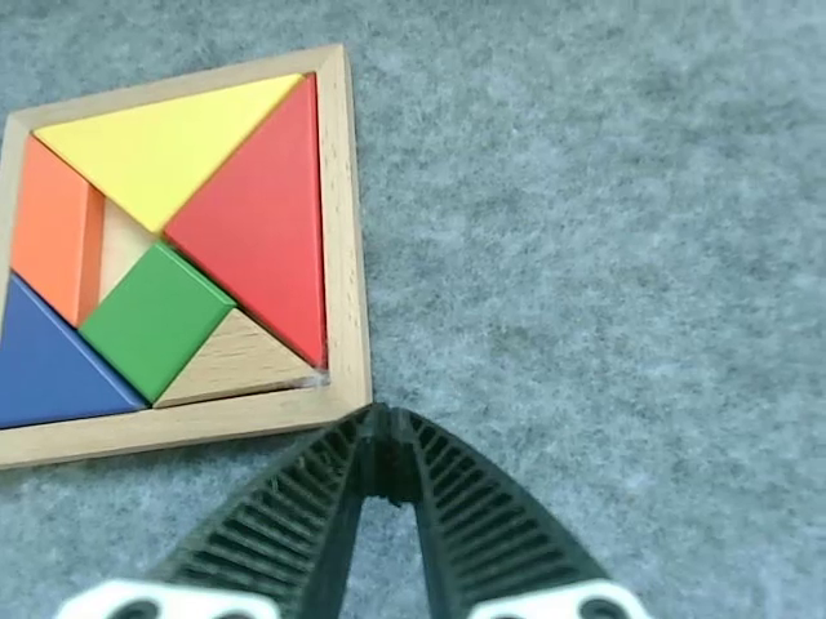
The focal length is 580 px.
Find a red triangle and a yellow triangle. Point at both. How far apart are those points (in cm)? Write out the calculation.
Red triangle: at (248, 228), depth: about 16.4 cm
Yellow triangle: at (147, 155), depth: about 17.8 cm
Difference in the image plane: about 4.3 cm
Depth difference = 17.8 - 16.4 = 1.4 cm
Total distance = sqrt(difference in the image plane^2 + depth difference^2) = sqrt(4.3^2 + 1.4^2) = 4.5 cm
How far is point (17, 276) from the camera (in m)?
0.173
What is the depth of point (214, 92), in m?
0.181
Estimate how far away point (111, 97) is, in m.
0.189
